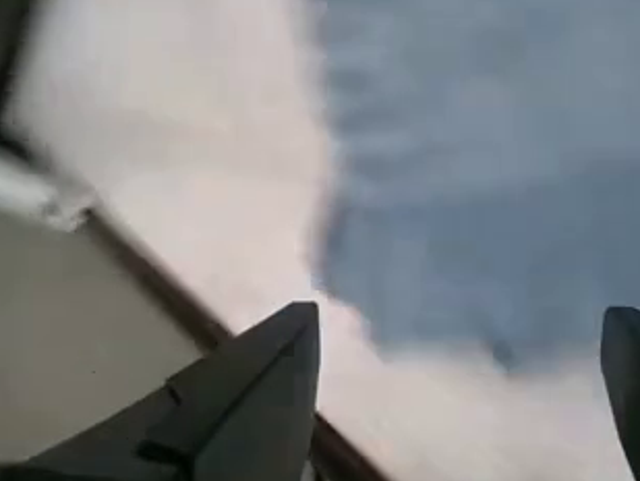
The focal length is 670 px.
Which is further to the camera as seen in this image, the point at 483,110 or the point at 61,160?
the point at 61,160

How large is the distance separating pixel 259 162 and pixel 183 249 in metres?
0.07

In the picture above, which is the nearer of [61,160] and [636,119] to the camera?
[636,119]

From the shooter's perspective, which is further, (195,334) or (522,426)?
(195,334)

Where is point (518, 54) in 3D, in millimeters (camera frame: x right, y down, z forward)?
(78, -72, 255)

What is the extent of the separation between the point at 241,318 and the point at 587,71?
0.675 ft

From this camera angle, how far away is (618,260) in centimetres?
23.0

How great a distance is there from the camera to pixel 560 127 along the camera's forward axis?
244 mm

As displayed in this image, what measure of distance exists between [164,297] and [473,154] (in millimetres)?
201

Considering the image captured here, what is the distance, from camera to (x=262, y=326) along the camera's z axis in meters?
0.10

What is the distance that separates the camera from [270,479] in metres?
0.08

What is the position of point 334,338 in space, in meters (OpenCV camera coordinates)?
(0.007, 0.045, 0.311)

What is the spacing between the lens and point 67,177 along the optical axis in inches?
17.65

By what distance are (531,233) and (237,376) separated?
0.644ft

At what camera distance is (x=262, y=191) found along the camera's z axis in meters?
0.34

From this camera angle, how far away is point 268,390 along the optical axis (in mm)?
79

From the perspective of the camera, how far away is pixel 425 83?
28.2cm

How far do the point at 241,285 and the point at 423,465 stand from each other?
130mm

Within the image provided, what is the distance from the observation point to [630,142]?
0.745 ft

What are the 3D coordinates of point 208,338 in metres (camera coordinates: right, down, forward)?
(-0.057, 0.051, 0.366)

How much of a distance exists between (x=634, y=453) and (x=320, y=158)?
0.24 meters
